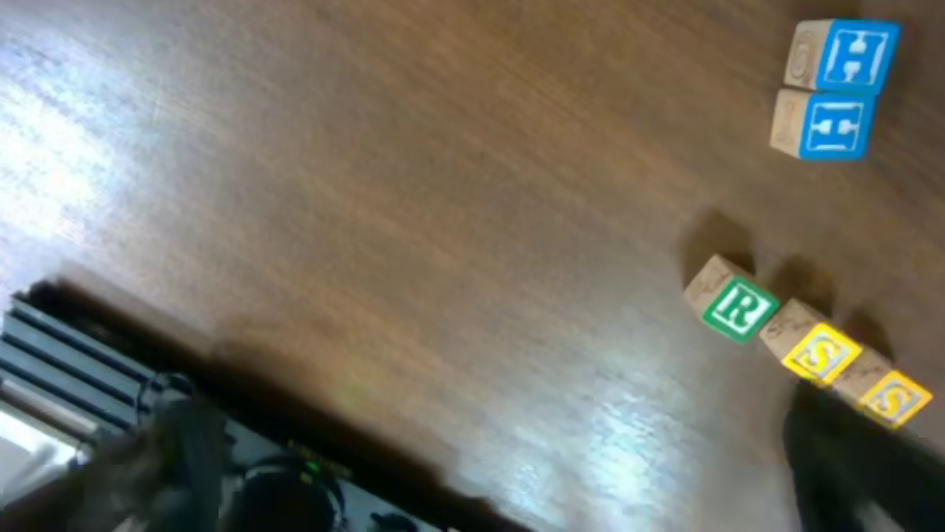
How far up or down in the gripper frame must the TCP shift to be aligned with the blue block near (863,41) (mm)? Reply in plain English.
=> Shift 42 mm up to line up.
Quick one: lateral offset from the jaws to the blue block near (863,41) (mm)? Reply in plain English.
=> Maybe 167 mm to the right.
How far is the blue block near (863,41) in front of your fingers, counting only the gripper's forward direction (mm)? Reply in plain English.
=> Roughly 183 mm ahead of the tips.
